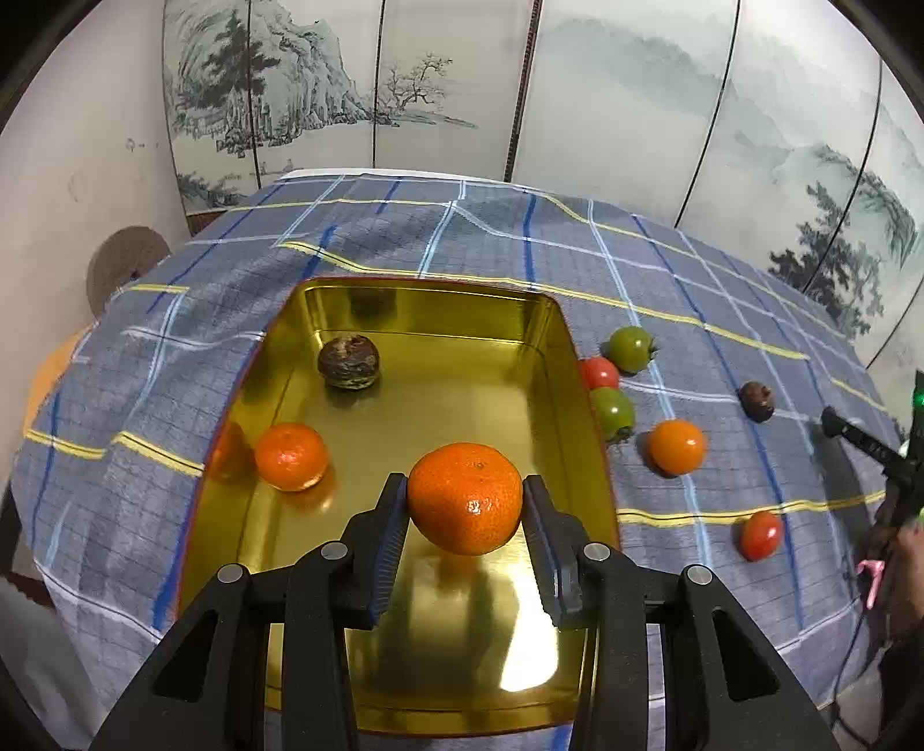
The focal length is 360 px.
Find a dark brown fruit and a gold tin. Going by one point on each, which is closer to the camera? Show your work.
Dark brown fruit: at (349, 361), depth ≈ 20.2 cm
Gold tin: at (403, 301), depth ≈ 23.1 cm
Comparison: 20.2 < 23.1
Closer to the camera: dark brown fruit
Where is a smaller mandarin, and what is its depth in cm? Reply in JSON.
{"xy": [290, 455], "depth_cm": 15.4}
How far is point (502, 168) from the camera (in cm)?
79.6
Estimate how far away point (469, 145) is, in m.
0.793
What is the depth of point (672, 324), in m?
0.314
